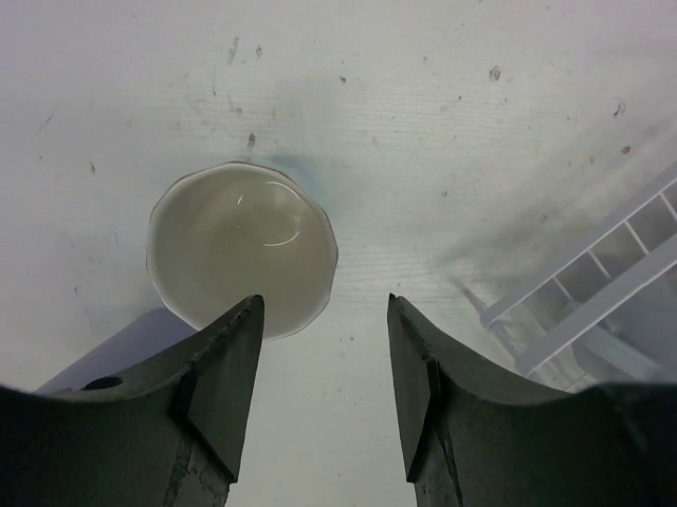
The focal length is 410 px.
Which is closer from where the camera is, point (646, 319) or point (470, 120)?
point (470, 120)

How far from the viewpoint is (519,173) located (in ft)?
0.925

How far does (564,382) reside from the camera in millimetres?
331

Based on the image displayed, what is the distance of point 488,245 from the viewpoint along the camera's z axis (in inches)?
11.65

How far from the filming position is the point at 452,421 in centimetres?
7.4

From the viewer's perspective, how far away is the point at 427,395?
0.272 ft

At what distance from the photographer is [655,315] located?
0.317 metres

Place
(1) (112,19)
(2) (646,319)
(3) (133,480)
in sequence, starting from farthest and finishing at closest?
1. (2) (646,319)
2. (1) (112,19)
3. (3) (133,480)

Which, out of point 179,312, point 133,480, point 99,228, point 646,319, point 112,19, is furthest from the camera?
point 646,319

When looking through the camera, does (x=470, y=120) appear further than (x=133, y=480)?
Yes

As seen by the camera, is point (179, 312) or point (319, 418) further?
point (319, 418)

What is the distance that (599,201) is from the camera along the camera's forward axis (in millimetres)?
290

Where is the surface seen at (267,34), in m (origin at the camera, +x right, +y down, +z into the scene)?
(-0.048, -0.136, 0.251)

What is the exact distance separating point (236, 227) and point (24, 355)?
19.3 centimetres

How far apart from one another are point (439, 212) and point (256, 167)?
15.8 centimetres

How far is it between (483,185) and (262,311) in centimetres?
19.6

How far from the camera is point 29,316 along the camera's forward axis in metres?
0.296

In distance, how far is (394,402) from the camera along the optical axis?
331 mm

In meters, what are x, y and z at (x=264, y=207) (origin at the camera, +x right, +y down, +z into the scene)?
(-0.054, -0.033, 0.279)

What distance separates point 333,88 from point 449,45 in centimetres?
7.7

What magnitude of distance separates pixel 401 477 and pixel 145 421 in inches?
13.57

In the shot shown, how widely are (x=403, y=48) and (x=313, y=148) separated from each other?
8.4 cm

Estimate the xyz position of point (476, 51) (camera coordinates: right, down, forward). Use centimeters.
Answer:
(8.3, -13.0, 25.8)
